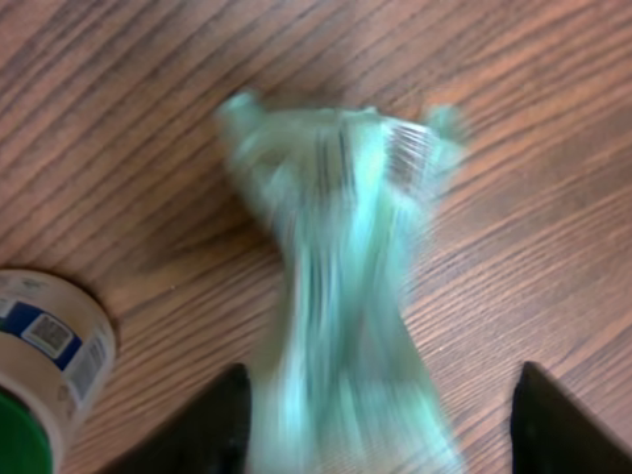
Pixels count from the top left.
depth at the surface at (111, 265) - 0.182 meters
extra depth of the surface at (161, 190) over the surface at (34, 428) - 0.044 meters
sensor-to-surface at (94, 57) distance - 0.155 meters
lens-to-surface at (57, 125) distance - 0.162 meters
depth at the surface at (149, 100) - 0.161 meters
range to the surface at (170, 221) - 0.178 meters
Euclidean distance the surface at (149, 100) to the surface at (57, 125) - 0.034 meters
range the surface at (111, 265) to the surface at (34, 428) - 0.069 meters
